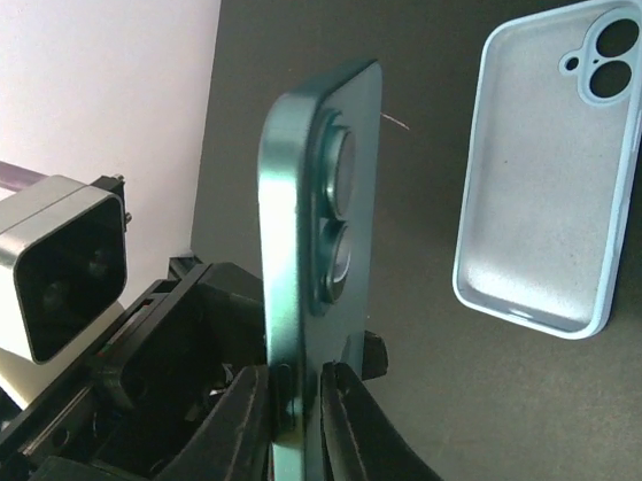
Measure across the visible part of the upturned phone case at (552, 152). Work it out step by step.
Physical span ≈ 15.2 cm
Edge pixels: (524, 325), (577, 3)
Apparent span = sqrt((577 - 524)^2 + (325 - 3)^2) = 326 px
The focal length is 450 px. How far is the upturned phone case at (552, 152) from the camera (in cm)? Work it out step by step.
Depth = focal length * physical span / apparent span = 450 * 15.2 / 326 = 21.0 cm
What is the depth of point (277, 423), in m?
0.087
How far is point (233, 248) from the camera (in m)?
0.513
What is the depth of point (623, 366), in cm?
19.5
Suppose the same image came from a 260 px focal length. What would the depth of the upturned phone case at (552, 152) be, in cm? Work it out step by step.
Depth = focal length * physical span / apparent span = 260 * 15.2 / 326 = 12.1 cm
